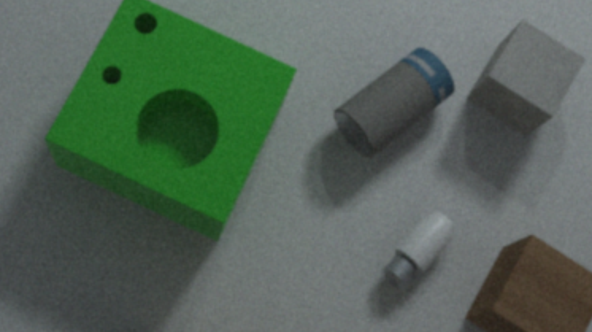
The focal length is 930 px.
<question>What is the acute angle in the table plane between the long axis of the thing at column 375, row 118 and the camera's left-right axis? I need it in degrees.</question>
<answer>39</answer>
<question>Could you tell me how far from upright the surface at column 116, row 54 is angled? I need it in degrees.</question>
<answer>90</answer>
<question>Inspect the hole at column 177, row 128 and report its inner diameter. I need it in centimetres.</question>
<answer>4.1</answer>
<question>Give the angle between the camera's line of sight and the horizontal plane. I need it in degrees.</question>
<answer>74</answer>
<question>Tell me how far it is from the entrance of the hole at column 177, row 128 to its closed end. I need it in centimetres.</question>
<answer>2.0</answer>
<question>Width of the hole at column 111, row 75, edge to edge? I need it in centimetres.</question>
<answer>1.0</answer>
